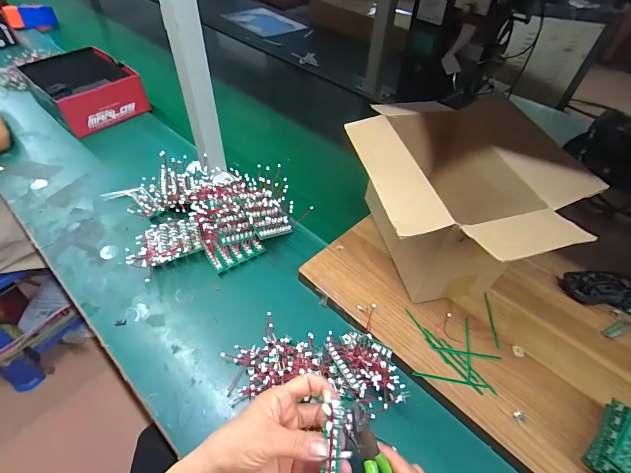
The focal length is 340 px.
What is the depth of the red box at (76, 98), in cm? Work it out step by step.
Opposite edges: (41, 106), (134, 70)
Physical span ≈ 24.4 cm
Apparent span = √((134 - 41)² + (106 - 70)²) = 100 px
Depth = focal length · physical span / apparent span = 340 · 24.4 / 100 = 83.0 cm
